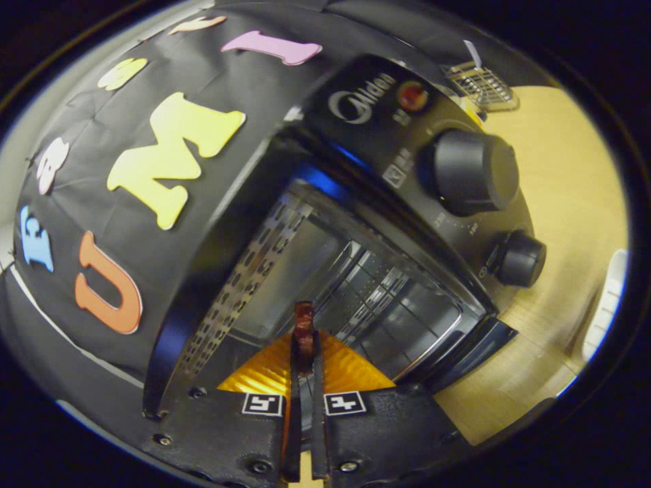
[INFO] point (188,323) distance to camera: 0.08 m.
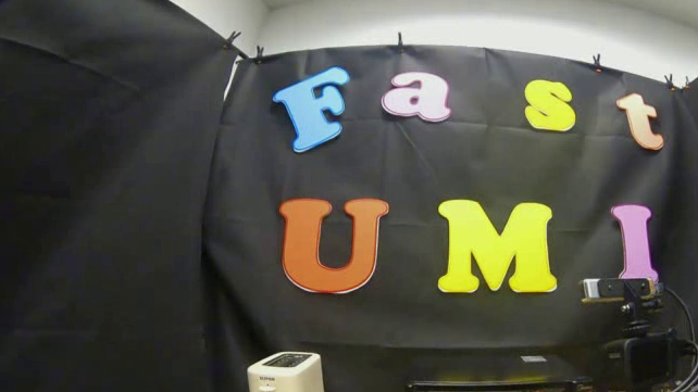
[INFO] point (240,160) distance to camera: 1.02 m.
